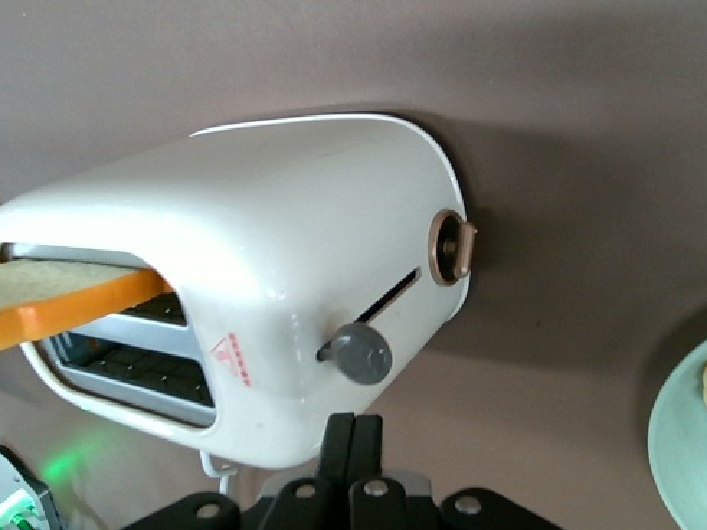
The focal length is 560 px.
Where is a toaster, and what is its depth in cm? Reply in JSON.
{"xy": [307, 241], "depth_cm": 21.1}
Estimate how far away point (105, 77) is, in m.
0.44
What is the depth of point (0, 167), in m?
0.58
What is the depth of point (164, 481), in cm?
67.3
